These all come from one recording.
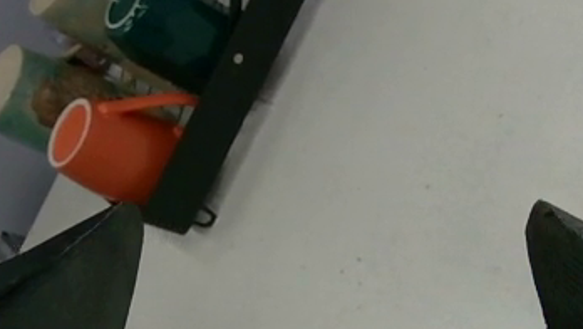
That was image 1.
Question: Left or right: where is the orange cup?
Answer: Left.

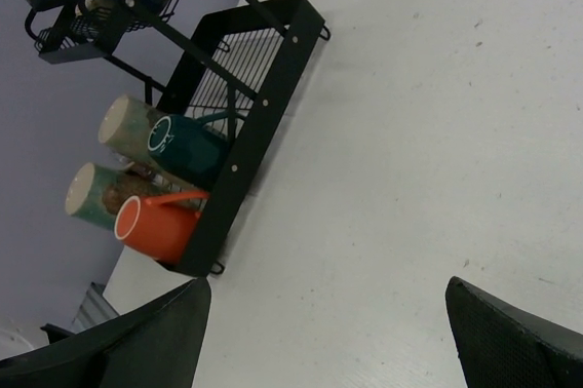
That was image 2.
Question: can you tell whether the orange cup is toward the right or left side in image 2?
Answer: Left.

